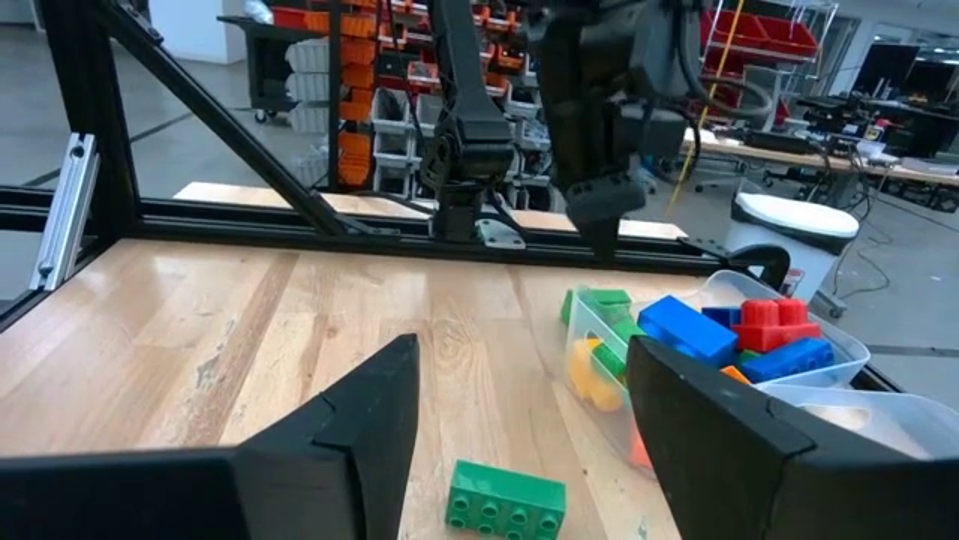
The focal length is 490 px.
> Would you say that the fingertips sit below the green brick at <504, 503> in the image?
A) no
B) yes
A
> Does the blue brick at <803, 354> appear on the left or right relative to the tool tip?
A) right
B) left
A
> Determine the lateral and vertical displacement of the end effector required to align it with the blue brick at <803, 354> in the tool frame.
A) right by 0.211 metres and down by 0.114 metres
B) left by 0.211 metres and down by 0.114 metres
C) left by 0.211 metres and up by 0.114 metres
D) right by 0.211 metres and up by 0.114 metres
A
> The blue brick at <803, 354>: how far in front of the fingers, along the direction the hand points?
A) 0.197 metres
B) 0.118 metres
A
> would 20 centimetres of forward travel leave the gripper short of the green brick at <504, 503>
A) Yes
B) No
B
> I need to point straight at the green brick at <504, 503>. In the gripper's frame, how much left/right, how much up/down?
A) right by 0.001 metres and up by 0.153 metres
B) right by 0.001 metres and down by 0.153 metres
B
